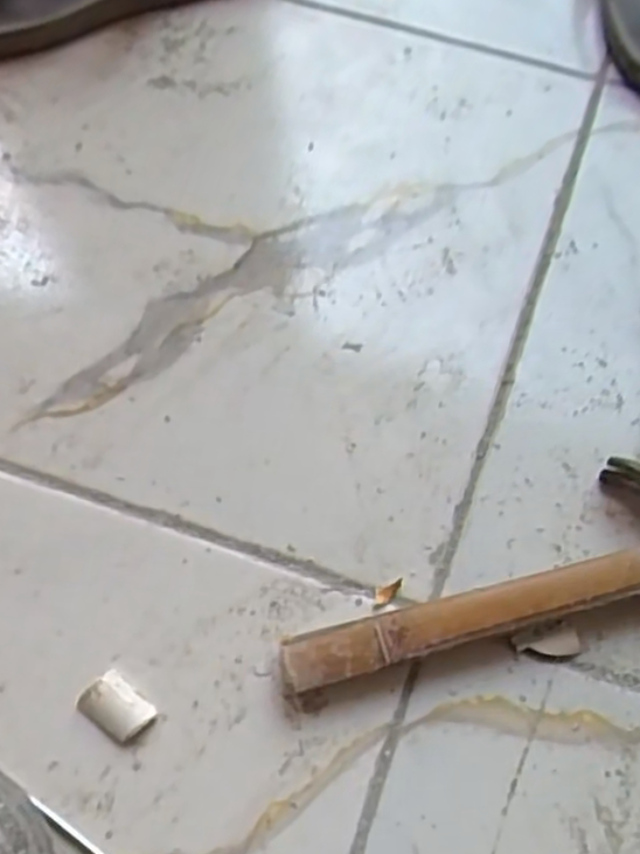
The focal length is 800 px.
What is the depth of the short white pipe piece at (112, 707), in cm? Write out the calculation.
Edges: (90, 683), (142, 731)
Real span ≈ 3.1 cm
Span in the image = √((142 - 90)² + (731 - 683)²) = 71 px
Distance from the camera = focal length × real span / span in the image = 800 × 3.1 / 71 = 34.9 cm
